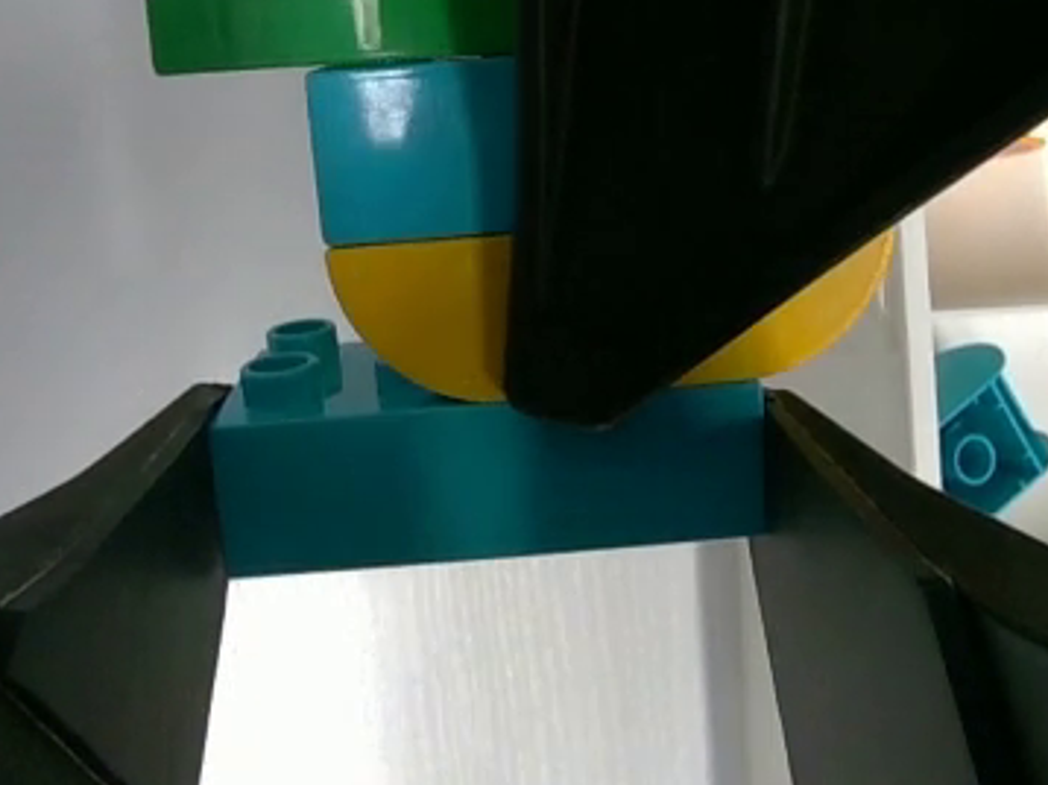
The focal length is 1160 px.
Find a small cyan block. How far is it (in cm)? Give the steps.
Location: (414, 142)
Endpoints: (409, 66), (421, 238)
Apparent size = √((421 − 409)² + (238 − 66)²) = 172 px
Actual size ≈ 1.8 cm
Depth = focal length × actual size / apparent size = 1160 × 1.8 / 172 = 12.1 cm
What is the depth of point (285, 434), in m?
0.127
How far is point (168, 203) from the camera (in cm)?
28.4
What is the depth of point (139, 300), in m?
0.281
